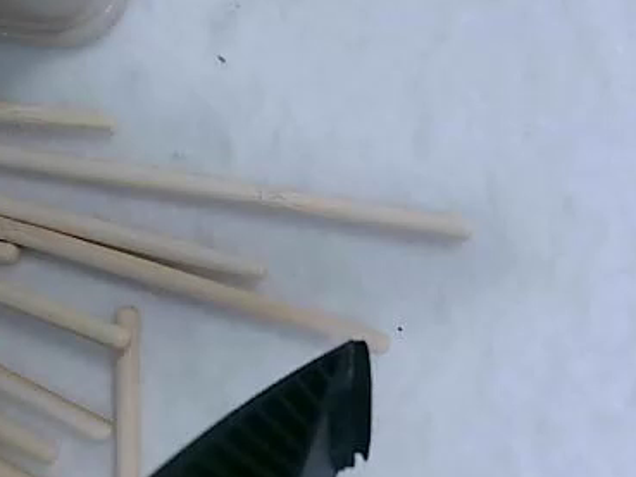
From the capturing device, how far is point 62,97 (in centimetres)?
20.5

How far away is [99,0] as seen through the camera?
0.643 ft

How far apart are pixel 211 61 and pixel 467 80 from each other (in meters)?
0.064

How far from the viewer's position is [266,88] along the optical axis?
19.9cm

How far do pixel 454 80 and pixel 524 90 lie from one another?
0.058ft

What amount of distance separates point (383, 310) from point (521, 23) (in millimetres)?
79

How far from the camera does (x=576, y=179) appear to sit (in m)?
0.188

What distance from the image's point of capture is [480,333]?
189mm

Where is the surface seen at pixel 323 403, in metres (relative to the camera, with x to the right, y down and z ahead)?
(0.001, 0.024, 0.113)

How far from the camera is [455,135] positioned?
19.2 centimetres

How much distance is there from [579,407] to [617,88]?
3.10 inches

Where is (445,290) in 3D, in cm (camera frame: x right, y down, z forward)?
(3.1, 1.3, 19.1)

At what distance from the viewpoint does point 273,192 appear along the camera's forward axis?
19.5 centimetres

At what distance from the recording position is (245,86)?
199 mm

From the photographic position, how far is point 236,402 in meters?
0.197

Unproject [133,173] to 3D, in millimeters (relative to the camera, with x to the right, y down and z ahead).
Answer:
(-45, -16, 199)

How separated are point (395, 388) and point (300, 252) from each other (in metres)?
0.041
